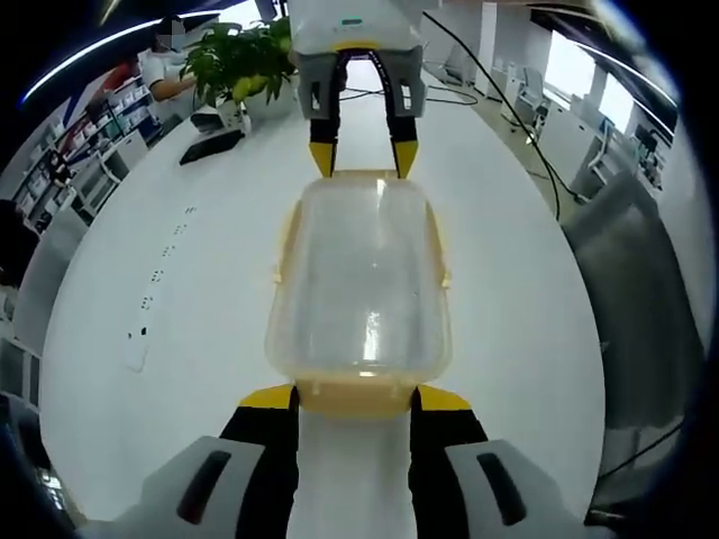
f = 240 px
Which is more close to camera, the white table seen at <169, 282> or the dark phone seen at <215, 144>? That would be the white table.
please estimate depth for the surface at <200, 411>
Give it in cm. It's about 16.4 cm away.
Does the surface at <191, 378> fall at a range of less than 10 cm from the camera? no
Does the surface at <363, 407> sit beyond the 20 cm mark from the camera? no
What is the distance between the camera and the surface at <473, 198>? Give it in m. 0.290 m or so.
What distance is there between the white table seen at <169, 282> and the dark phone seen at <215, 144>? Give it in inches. Somewhere around 14.9 in.
